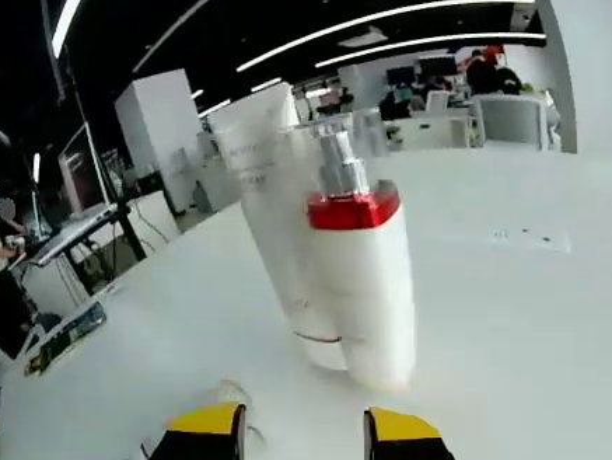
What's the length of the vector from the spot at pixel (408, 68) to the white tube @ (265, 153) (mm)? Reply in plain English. ~5283mm
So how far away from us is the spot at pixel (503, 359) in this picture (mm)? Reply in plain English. Approximately 158mm.
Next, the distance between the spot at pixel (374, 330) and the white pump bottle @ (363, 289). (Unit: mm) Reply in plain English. My estimate is 25mm.
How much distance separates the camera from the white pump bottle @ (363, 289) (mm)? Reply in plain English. The white pump bottle @ (363, 289) sits about 132mm away.
